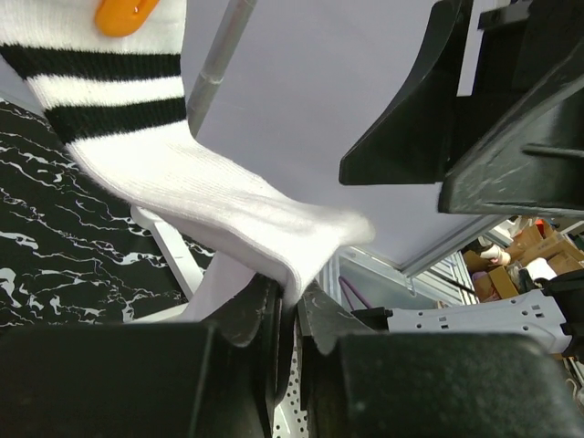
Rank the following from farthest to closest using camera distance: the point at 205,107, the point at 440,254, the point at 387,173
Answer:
the point at 440,254 > the point at 205,107 > the point at 387,173

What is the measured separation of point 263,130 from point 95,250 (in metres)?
0.32

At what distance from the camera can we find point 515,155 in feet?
0.42

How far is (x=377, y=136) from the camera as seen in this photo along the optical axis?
0.18 metres

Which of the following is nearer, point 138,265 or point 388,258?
point 138,265

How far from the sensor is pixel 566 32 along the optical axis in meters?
0.15

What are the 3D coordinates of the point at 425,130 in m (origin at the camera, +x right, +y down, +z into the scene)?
(0.074, -0.051, 0.197)

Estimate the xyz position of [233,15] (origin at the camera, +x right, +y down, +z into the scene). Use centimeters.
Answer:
(-5.4, -18.5, 31.6)

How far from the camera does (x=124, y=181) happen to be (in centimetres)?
10.4

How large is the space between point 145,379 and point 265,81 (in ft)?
1.84

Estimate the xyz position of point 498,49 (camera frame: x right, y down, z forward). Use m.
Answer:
(0.113, -0.095, 0.193)

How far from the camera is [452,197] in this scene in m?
0.12

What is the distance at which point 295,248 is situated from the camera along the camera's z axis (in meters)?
0.10

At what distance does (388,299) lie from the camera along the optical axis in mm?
745

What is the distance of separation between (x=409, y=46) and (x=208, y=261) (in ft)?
1.40

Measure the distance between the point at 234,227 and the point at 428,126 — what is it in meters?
0.15

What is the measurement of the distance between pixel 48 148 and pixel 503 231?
1396 millimetres

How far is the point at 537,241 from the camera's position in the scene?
2.99m

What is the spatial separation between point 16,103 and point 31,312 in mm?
328

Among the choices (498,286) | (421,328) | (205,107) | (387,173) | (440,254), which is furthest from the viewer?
(498,286)

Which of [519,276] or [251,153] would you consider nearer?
[251,153]

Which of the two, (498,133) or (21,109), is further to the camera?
(21,109)

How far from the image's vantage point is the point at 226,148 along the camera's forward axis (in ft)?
2.06
